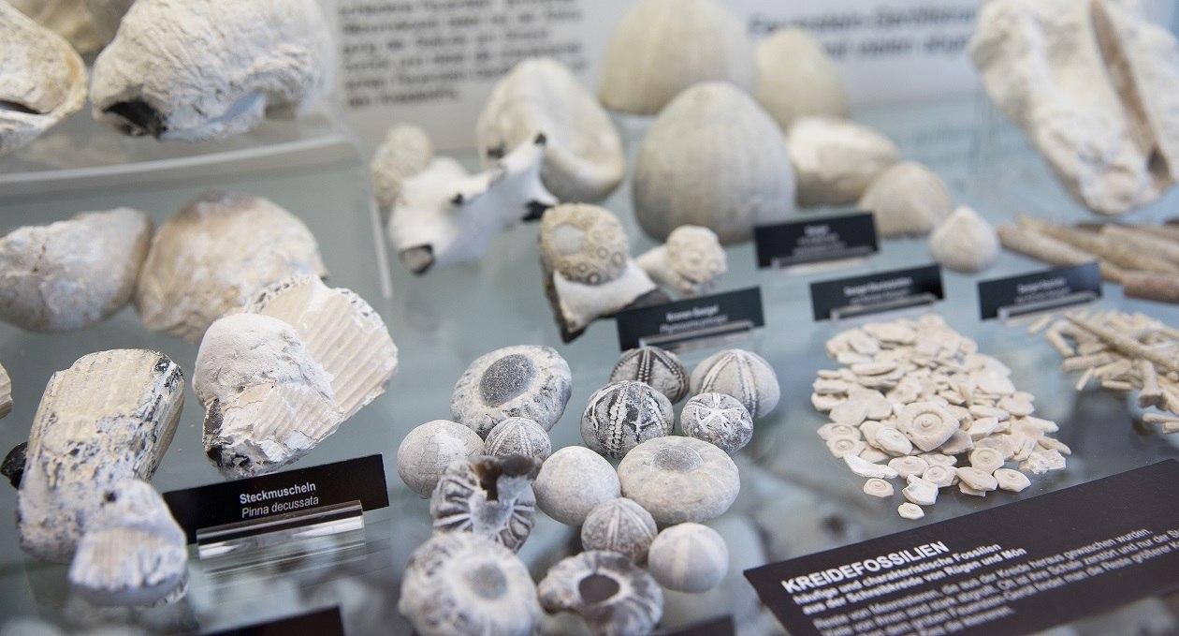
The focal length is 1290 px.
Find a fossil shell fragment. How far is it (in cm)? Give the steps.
Position in the image: (92, 441)
Edge pixels: (21, 548), (153, 352)
Size in the image = sqrt((153 - 21)^2 + (548 - 352)^2) = 236 px
True size: about 6.9 cm
Distance from the camera = focal length * true size / size in the image = 1290 * 6.9 / 236 = 37.7 cm
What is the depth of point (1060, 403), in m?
0.457
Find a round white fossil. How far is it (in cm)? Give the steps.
Position in the image: (218, 259)
Edge pixels: (136, 304), (298, 219)
Size in the image = sqrt((298 - 136)^2 + (304 - 219)^2) = 183 px
True size: about 6.6 cm
Distance from the camera = focal length * true size / size in the image = 1290 * 6.6 / 183 = 46.5 cm
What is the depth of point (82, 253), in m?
0.452
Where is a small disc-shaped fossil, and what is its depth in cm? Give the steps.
Position in the image: (625, 418)
Edge pixels: (581, 432), (670, 403)
Size in the image = sqrt((670 - 581)^2 + (432 - 403)^2) = 94 px
True size: about 3.0 cm
Distance from the camera = focal length * true size / size in the image = 1290 * 3.0 / 94 = 41.2 cm
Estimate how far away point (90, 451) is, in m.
0.370
